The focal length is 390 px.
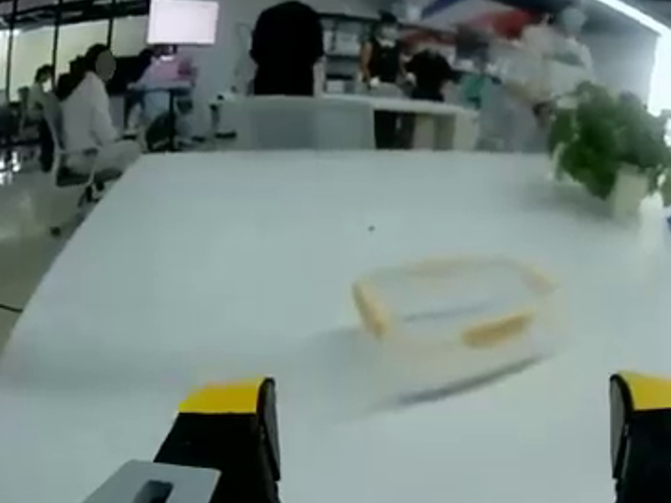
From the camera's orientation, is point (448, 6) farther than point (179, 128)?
Yes

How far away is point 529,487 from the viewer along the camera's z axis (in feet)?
0.688

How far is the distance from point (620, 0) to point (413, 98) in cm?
286.7

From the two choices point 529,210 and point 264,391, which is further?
point 529,210

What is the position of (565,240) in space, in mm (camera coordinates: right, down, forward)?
(391, -12, 593)

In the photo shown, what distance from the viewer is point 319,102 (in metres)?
1.095

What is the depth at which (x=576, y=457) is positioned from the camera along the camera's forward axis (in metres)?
0.222

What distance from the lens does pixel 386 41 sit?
3103 millimetres

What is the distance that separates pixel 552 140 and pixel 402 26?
331.1 cm

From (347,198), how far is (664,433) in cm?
73.1

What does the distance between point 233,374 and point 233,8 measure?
12.897ft

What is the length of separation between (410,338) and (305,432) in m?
0.152

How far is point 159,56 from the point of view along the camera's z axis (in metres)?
2.082

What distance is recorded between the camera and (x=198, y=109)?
10.761 ft

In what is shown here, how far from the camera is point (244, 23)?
3.337 metres

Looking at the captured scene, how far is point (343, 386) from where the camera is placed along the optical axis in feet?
1.052

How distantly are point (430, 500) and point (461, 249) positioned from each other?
0.413 m

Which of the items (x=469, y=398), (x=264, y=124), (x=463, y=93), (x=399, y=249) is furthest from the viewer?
(x=463, y=93)

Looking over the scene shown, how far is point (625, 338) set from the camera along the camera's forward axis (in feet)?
1.121

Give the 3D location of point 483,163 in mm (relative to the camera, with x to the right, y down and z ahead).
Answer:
(468, -281, 1160)

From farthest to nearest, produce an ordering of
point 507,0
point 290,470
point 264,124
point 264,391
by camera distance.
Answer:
point 507,0, point 264,124, point 290,470, point 264,391

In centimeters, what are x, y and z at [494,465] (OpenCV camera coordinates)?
(10.0, 15.7, 23.3)

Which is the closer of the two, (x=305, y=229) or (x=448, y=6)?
(x=305, y=229)
